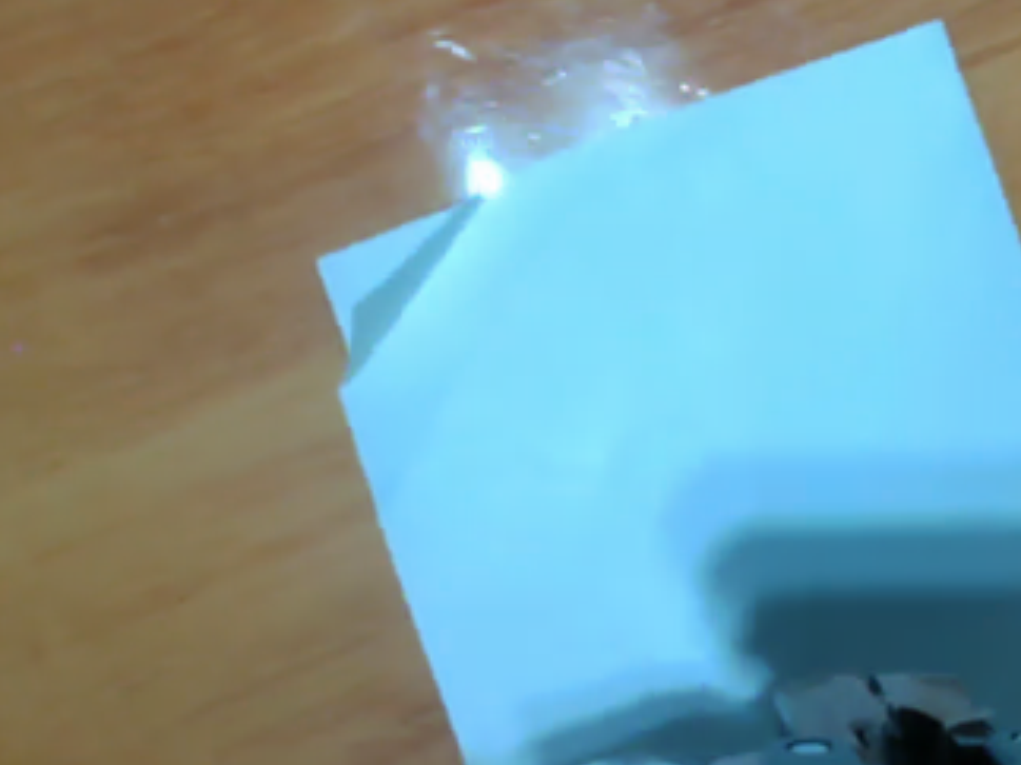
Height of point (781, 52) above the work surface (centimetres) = 0.0
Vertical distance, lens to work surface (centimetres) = 31.4
